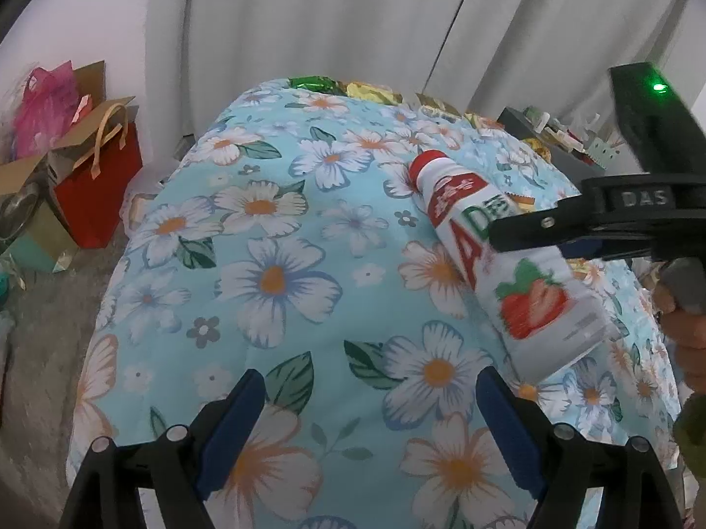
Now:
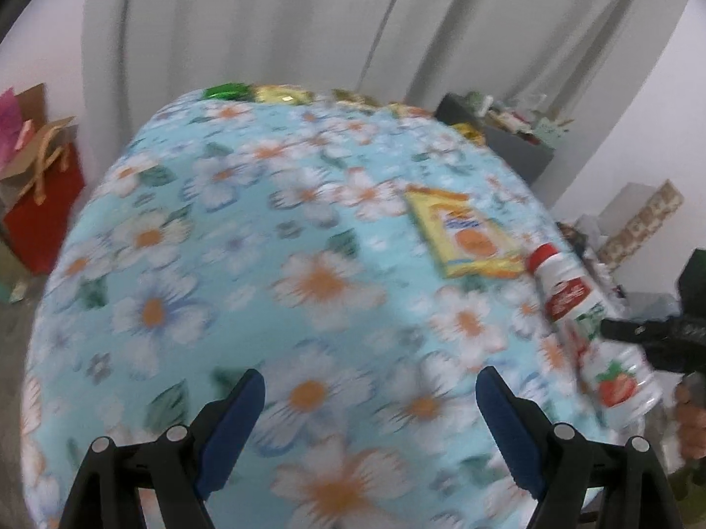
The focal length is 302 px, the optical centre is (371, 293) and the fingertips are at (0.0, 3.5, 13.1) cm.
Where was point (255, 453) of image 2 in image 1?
[387, 427]
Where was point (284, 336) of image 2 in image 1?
[414, 316]
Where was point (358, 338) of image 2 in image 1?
[479, 323]
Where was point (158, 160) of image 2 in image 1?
[258, 135]
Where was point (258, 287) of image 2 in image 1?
[383, 267]
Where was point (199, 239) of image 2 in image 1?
[317, 215]
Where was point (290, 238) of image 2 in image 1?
[408, 225]
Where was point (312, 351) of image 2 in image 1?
[439, 331]
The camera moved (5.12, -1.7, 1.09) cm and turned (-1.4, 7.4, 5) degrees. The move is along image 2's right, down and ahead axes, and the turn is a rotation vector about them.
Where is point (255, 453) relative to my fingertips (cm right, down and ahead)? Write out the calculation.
In image 1: (387, 427)
Lens distortion: too large to triangulate
Estimated depth ≈ 12.2 cm
Right of the camera ≈ -5.6 cm
Down from the camera ≈ 7.7 cm
From the fingertips = (right, down, depth) − fingertips = (-5.6, 7.7, 12.2) − (0.0, 3.5, 13.1) = (-5.6, 4.2, -0.9) cm
Between the fingers? no
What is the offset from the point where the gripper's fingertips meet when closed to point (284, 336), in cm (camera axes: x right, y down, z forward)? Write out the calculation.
In image 1: (414, 316)
Lens distortion: small
With the camera's turn undone = (414, 316) rotated by (1.4, -7.4, -5) degrees = (376, 306)
Disparity in x = 376 − 284 = 92 px
Pixels from centre = 376 − 371 = 5 px
Depth = (focal length × move right − pixels from centre × move ahead) ÷ disparity = (302 × 5.12 − 5 × 1.09) ÷ 92 = (1546.24 − 5.45) ÷ 92 = 1540.79 ÷ 92 = 16.7 cm
Right of the camera ≈ -5.0 cm
Down from the camera ≈ 2.5 cm
From the fingertips = (right, down, depth) − fingertips = (-5.0, 2.5, 16.7) − (0.0, 3.5, 13.1) = (-5.0, -1.0, 3.6) cm
Between the fingers? no
